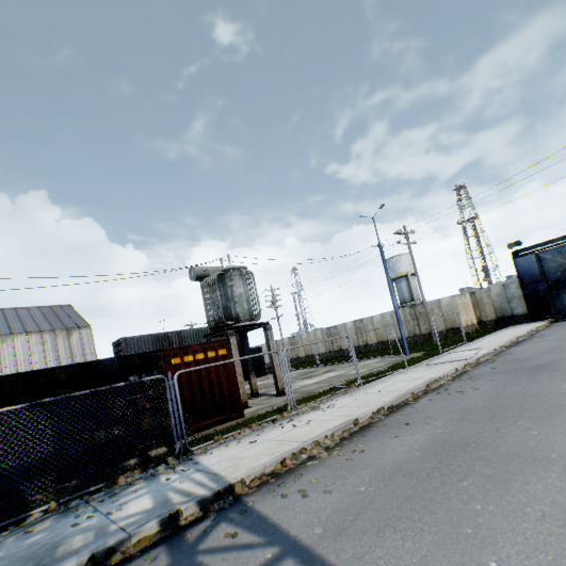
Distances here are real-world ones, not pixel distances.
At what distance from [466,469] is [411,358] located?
15884 mm

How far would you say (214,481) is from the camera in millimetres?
6318

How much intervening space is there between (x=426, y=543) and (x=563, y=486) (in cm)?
193

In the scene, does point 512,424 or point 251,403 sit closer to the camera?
point 512,424

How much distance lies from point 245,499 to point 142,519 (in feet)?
5.33

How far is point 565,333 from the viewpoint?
17.2 m

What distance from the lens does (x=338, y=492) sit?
16.6 feet

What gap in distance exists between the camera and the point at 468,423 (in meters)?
6.77

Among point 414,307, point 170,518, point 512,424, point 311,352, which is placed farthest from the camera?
point 311,352

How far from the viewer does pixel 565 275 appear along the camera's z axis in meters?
25.2

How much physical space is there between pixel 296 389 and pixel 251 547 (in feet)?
44.0

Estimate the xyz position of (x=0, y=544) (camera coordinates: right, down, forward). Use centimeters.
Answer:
(-469, 438, 572)

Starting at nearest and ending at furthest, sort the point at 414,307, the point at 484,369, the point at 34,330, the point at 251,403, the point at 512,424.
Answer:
the point at 512,424 < the point at 484,369 < the point at 251,403 < the point at 414,307 < the point at 34,330

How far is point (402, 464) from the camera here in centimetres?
554

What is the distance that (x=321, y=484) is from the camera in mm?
5508

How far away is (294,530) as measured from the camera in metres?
4.28

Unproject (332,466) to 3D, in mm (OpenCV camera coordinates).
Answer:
(943, 3504, 6202)

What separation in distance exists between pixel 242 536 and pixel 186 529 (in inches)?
45.8

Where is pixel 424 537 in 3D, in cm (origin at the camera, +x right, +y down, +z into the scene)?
(156, 282, 348)

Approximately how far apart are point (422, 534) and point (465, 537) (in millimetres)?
446

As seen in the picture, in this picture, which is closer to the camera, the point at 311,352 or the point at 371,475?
the point at 371,475

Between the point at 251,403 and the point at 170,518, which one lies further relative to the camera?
the point at 251,403

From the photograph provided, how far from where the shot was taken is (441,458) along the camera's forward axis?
17.6 ft
